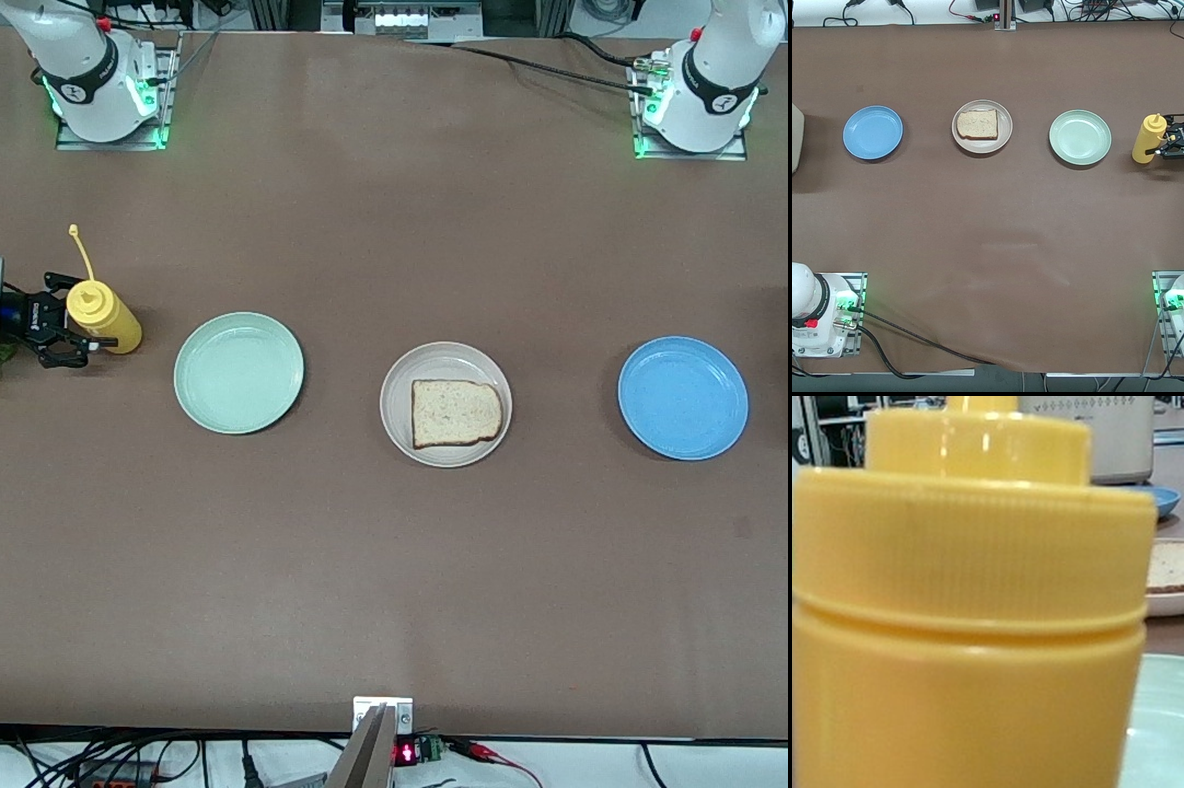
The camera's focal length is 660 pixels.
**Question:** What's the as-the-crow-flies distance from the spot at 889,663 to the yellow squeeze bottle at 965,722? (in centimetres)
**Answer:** 1.2

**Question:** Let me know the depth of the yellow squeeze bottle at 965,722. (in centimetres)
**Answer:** 8.4

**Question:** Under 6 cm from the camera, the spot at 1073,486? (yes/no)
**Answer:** No

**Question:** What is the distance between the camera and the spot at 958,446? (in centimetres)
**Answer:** 8.8

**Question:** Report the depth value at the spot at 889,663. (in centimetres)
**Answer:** 8.4

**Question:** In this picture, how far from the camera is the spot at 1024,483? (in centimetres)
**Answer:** 8.9

